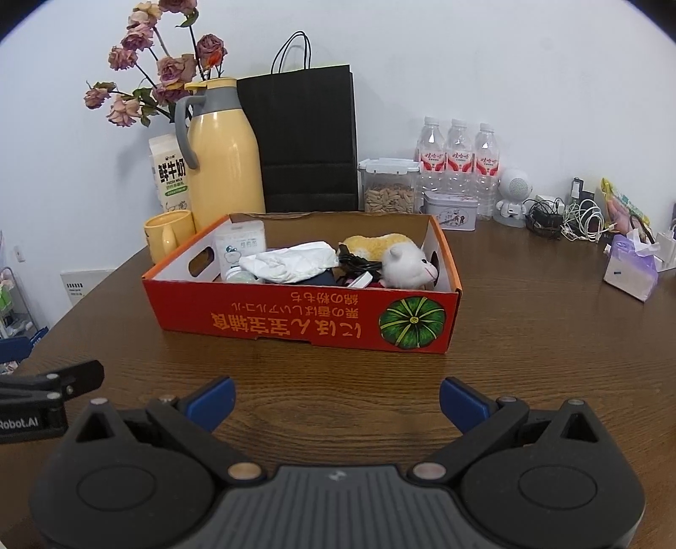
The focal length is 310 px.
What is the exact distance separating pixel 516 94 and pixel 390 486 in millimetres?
808

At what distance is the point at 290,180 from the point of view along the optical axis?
60.1cm

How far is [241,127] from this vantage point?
45.8 centimetres

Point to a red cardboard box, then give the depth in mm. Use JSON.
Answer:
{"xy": [296, 315], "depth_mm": 288}

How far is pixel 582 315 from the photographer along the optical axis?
331 mm

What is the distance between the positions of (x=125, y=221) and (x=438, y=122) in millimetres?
927

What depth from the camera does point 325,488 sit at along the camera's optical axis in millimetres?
51

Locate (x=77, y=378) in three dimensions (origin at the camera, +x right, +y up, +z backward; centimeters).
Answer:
(-15.2, -4.3, -13.1)

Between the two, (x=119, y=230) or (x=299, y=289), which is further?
(x=119, y=230)

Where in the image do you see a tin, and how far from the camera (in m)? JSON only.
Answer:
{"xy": [450, 211], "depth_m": 0.573}

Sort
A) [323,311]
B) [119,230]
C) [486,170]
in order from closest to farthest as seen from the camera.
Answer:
[323,311] → [486,170] → [119,230]

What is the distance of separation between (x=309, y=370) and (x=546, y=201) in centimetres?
66.4

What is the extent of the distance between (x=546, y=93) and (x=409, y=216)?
0.544 meters

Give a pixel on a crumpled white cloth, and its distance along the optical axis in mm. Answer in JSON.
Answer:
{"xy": [292, 262], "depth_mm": 343}

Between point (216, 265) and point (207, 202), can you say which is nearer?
point (216, 265)

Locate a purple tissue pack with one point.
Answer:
[632,268]

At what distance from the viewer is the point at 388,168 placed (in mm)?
538

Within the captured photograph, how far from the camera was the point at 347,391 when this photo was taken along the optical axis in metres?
0.259

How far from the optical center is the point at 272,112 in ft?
1.750

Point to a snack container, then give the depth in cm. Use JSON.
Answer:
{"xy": [389, 186], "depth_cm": 56.9}

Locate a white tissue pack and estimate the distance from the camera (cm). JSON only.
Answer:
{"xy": [241, 249], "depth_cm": 37.0}

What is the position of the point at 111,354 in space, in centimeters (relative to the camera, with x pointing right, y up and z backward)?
(-27.2, -6.0, -30.1)

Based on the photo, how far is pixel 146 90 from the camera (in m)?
0.472
